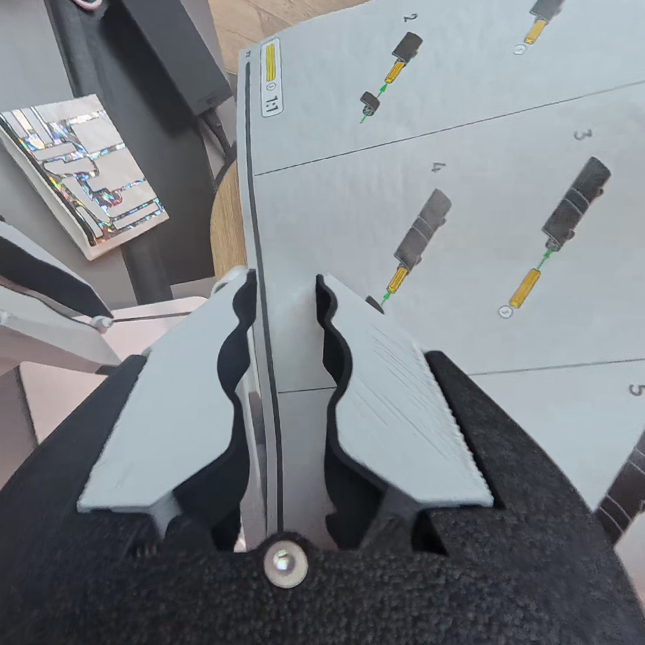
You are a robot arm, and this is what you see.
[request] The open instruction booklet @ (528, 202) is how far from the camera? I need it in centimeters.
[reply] 14.0 cm
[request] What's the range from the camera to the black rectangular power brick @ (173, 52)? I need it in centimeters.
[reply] 32.1 cm
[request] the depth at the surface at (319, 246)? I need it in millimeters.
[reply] 150 mm
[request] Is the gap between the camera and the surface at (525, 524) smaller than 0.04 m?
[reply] No
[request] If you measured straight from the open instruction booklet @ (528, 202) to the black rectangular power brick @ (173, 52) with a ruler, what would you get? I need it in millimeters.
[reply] 332 mm
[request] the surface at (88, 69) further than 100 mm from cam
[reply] Yes
